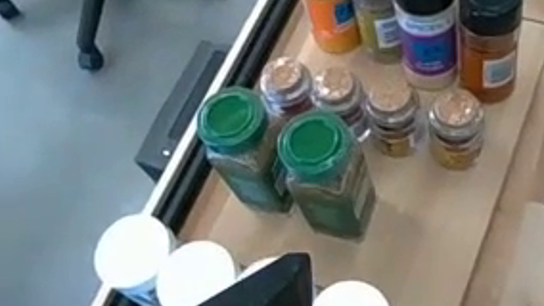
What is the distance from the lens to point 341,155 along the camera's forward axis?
1.219ft

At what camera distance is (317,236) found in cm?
46.3

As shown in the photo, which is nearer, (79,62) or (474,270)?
(474,270)

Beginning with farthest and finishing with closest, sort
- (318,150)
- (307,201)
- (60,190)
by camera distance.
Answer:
1. (60,190)
2. (307,201)
3. (318,150)

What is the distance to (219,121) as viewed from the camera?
405 millimetres

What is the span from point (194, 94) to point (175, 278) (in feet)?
2.126

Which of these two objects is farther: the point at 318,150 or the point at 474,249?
the point at 474,249

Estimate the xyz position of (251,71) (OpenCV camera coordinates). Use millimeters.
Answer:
(-16, -76, 602)

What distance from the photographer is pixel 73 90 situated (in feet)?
5.860

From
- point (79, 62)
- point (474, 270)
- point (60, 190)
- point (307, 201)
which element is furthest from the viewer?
point (79, 62)

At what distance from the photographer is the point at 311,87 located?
0.474 m

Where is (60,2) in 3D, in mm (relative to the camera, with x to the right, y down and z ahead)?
(-601, -438, 1983)

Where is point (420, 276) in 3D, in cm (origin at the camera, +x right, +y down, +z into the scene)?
(10.4, 8.7, 42.6)

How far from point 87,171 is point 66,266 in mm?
246

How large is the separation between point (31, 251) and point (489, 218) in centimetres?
134.3

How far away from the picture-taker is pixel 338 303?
32.6cm

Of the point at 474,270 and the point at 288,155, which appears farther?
the point at 474,270

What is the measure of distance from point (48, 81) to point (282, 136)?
1573 millimetres

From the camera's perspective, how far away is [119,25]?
1.870 meters

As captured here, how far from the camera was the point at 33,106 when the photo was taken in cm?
179.7

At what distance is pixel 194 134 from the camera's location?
1.888ft

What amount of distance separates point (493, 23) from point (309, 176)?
0.544 ft

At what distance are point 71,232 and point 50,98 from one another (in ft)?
1.389
